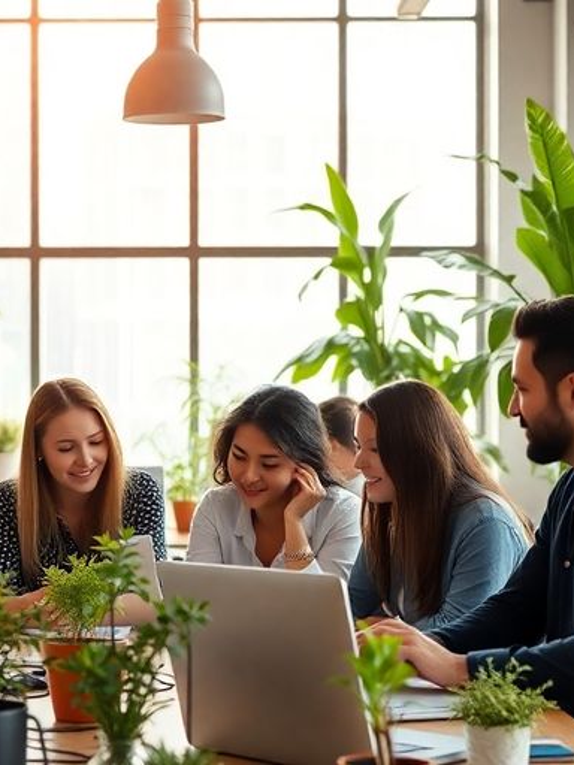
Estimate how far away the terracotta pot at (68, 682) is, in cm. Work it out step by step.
Edge pixels: (61, 639), (73, 727)
Actual size ≈ 12.5 cm
Apparent size = √((73 - 61)² + (727 - 639)²) = 89 px
Focal length ≈ 1560 px
Distance from the camera = focal length × actual size / apparent size = 1560 × 12.5 / 89 = 219.1 cm
